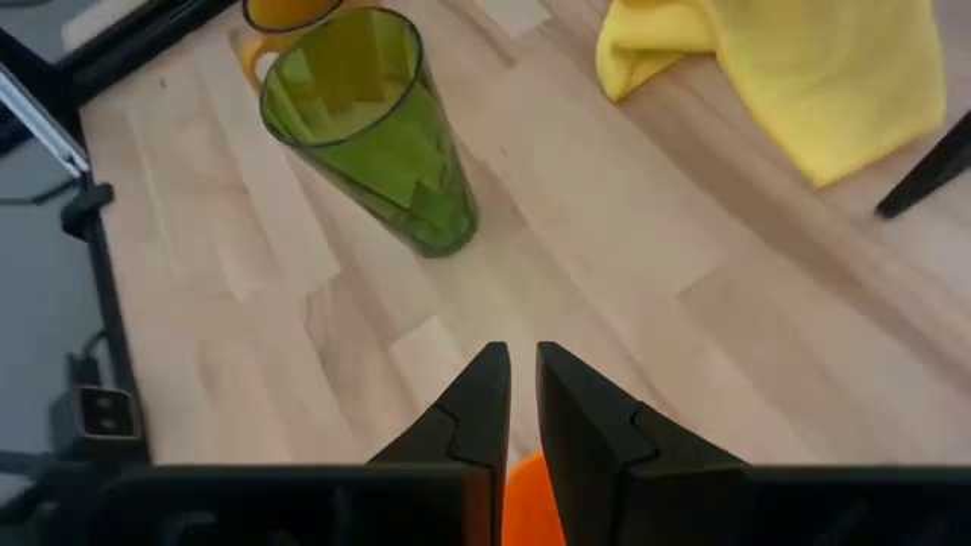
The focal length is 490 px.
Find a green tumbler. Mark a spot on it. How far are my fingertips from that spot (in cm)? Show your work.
Where the fingertips would meet: pixel (529, 360), depth ≈ 10.9 cm
Green tumbler: pixel (352, 111), depth ≈ 30.3 cm
Forward = object depth − fingertip depth = 30.3 − 10.9 = 19.4 cm
Right of the fingertips ≈ -9.0 cm
Down from the fingertips ≈ -12.0 cm
Straight-line distance = √(forward² + right² + down²) = √(19.4² + (-9.0)² + (-12.0)²) = 24.5 cm
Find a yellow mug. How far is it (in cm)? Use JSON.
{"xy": [275, 21], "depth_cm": 39.1}
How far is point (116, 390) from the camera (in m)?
0.374
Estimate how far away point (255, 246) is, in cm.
42.4
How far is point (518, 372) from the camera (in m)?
0.326
